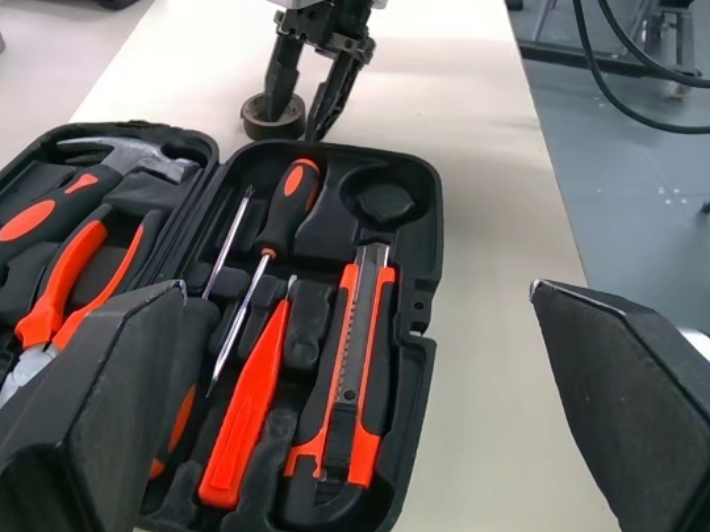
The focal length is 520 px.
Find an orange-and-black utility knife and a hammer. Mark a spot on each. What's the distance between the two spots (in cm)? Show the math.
Orange-and-black utility knife: at (334, 451), depth ≈ 22.1 cm
Hammer: at (50, 218), depth ≈ 30.6 cm
Offset in the image plane ≈ 19.9 cm
Depth offset = 30.6 - 22.1 = 8.5 cm
Total distance = √(offset in the image plane² + depth offset²) = √(19.9² + 8.5²) = 21.6 cm
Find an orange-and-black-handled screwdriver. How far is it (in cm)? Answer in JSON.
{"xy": [296, 192], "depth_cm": 31.9}
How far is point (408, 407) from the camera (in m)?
0.230
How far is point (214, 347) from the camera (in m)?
0.254
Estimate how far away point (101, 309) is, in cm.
7.9
